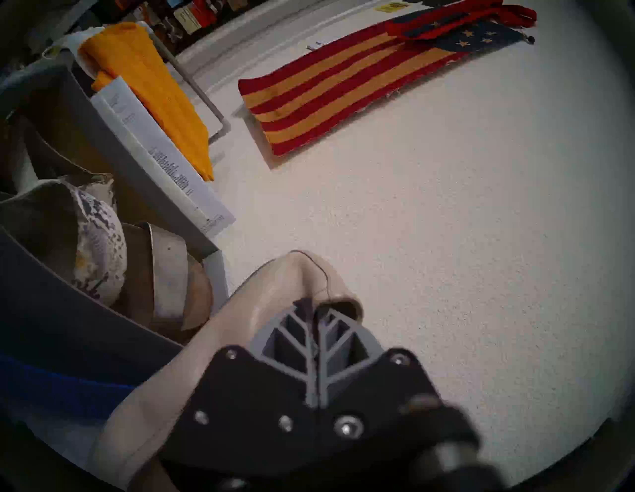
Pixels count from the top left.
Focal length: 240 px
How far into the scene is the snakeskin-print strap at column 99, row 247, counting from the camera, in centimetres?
12.1 centimetres
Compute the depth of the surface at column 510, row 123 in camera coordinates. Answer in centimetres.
33.8 centimetres
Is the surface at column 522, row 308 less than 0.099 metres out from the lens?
no
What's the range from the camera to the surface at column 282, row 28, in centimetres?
131.3 centimetres
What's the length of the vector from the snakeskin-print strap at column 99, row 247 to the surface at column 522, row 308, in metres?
0.372 metres
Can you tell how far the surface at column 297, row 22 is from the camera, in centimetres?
131.6 centimetres
